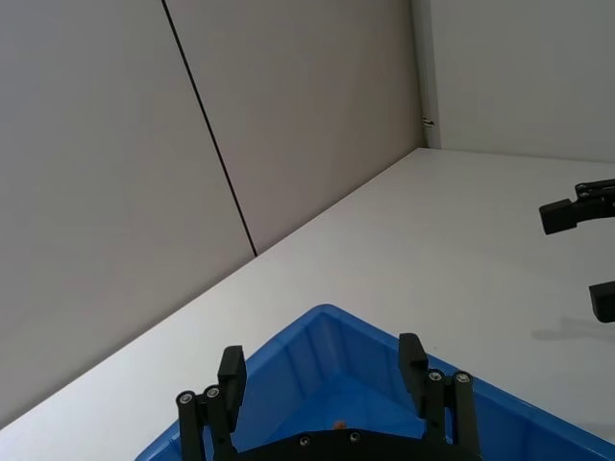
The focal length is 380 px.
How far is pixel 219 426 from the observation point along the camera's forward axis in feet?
0.479

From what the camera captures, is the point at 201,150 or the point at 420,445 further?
the point at 201,150

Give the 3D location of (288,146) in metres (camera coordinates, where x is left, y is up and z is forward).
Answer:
(0.030, 0.114, 0.551)

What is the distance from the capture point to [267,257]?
1.741ft

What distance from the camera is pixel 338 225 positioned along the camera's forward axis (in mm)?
568

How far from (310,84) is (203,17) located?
7.05 inches

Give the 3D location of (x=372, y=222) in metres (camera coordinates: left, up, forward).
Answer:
(-0.093, 0.004, 0.556)

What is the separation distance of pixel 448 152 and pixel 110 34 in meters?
0.587

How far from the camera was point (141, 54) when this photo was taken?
393mm

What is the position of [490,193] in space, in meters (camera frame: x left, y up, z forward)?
(-0.264, 0.046, 0.549)

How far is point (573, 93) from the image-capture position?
21.45 inches

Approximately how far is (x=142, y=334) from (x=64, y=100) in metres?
0.264

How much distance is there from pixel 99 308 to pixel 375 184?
0.458 metres

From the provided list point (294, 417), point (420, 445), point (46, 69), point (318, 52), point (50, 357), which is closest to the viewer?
point (420, 445)

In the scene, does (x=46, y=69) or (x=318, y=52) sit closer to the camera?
(x=46, y=69)

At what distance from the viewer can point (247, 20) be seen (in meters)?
0.465

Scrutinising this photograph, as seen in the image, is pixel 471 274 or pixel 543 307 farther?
pixel 471 274

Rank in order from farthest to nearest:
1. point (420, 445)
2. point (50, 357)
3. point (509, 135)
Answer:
point (509, 135) → point (50, 357) → point (420, 445)

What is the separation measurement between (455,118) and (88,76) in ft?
1.929

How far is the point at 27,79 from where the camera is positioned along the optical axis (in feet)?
1.096

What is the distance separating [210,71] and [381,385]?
0.385 metres

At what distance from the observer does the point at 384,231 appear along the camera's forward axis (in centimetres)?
52.4

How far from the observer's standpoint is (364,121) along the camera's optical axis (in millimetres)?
651
